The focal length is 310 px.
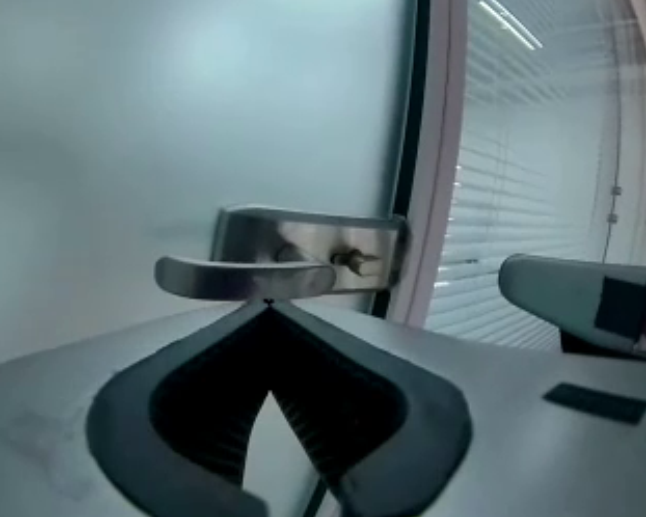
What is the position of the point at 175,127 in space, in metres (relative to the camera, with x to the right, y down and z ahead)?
(-0.102, -0.087, 0.188)

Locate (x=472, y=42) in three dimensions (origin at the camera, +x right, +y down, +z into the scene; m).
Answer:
(0.203, -0.252, 0.322)

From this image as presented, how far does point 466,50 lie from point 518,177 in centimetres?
25.5

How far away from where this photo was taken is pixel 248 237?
0.239 metres

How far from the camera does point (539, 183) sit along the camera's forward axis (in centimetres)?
53.0

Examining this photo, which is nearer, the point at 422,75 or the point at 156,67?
the point at 156,67

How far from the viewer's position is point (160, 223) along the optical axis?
8.15 inches

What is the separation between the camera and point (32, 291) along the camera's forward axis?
0.567ft

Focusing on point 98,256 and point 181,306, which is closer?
point 98,256

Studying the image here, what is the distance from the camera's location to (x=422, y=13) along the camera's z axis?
0.264m

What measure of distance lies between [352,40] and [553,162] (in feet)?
1.766

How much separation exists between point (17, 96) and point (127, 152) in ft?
0.279

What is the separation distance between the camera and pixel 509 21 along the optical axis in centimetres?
36.2

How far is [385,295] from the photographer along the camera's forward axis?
1.132 ft

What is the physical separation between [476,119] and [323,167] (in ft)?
0.788

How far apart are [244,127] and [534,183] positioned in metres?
0.534

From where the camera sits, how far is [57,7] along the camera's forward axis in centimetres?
11.0

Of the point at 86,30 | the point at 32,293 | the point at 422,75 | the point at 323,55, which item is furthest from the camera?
the point at 422,75

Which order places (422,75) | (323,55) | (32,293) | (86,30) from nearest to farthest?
(86,30) < (32,293) < (323,55) < (422,75)

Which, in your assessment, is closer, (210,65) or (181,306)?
(210,65)

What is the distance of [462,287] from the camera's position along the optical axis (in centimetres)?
45.6

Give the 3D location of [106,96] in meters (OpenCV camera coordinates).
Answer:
(-0.141, -0.098, 0.154)

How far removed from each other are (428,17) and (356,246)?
0.818ft
